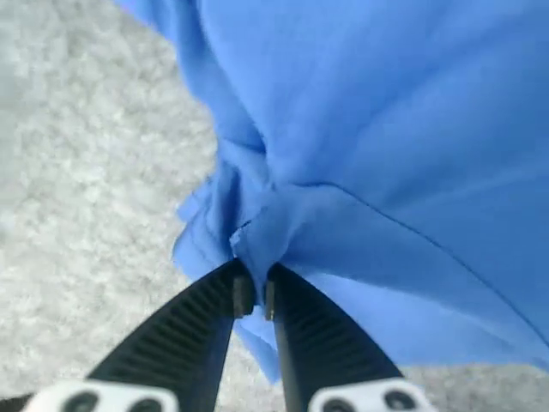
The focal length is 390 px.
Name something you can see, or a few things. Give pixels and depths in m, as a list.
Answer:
- blue shirt (386, 129): 0.098 m

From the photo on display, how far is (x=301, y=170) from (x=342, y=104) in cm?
2.2

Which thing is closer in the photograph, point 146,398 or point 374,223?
point 146,398

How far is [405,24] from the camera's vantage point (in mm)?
81

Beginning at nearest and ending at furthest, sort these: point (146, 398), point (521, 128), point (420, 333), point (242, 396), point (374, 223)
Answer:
point (146, 398), point (521, 128), point (374, 223), point (420, 333), point (242, 396)

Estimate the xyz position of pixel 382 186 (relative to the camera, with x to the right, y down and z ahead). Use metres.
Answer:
(0.028, -0.006, 0.109)

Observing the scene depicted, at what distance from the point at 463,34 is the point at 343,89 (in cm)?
2.7

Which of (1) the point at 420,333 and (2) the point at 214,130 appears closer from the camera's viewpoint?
(2) the point at 214,130

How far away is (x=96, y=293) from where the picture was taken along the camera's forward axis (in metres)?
0.16

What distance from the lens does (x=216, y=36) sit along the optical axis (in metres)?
0.09

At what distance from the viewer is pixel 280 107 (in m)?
0.10

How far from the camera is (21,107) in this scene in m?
0.11

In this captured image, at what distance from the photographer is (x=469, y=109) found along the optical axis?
9.2cm

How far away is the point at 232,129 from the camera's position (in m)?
0.11

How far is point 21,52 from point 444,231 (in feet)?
0.41

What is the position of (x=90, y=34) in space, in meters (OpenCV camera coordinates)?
(-0.047, -0.042, 0.094)

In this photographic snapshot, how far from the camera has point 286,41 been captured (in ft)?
0.28

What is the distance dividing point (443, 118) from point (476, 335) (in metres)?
0.09
